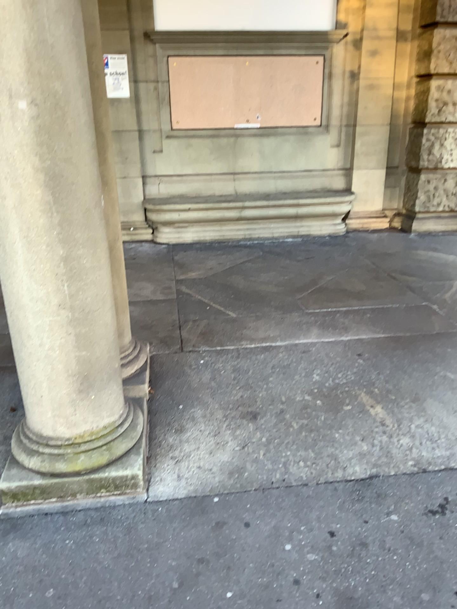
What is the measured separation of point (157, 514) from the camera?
1.99 metres

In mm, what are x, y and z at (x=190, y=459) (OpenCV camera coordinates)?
(-168, 733, 2281)

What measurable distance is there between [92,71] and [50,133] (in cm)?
27

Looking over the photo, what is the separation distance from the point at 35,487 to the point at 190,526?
2.18 feet

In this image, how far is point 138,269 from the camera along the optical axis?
483 centimetres

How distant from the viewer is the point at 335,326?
3543mm

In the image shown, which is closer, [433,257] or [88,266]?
[88,266]

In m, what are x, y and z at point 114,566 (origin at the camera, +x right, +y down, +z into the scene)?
(-0.40, 0.95, 1.77)

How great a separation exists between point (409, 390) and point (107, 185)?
193 cm

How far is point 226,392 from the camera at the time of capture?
9.10 feet

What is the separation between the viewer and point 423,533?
1870 mm

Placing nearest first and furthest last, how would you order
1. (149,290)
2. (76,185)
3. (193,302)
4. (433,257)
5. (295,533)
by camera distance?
(76,185)
(295,533)
(193,302)
(149,290)
(433,257)

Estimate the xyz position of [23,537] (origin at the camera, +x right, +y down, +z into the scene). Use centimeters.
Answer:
(-77, 91, 190)

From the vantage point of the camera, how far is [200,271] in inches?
187

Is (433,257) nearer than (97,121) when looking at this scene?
No

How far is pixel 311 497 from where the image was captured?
2.05 meters

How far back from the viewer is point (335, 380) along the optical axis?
2.88 metres

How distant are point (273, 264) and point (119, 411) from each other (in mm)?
3020

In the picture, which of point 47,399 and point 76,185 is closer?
point 76,185

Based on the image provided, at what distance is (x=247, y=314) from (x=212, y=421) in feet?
4.47

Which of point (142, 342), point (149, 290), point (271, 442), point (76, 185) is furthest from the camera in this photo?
point (149, 290)

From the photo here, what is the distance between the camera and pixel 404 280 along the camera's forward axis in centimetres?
435

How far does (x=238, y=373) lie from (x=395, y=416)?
0.91 metres
